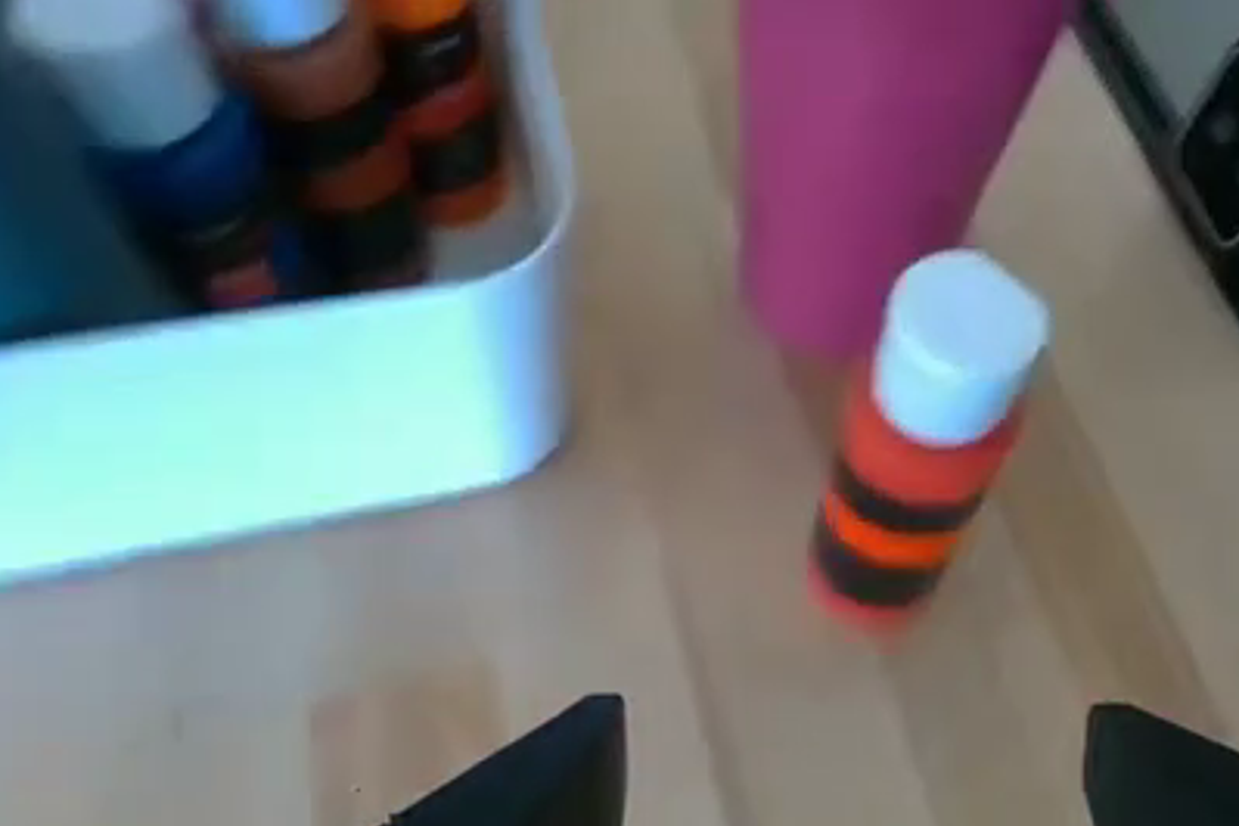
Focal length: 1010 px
In reality, the red-orange bottle located at <933, 402> is 0.030 meters wide.
Of the white tray and the red-orange bottle located at <933, 402>, the one with the larger depth is the white tray.
In this image, the depth of the brownish-orange paint bottle located at <436, 85> is roughly 0.247 meters.
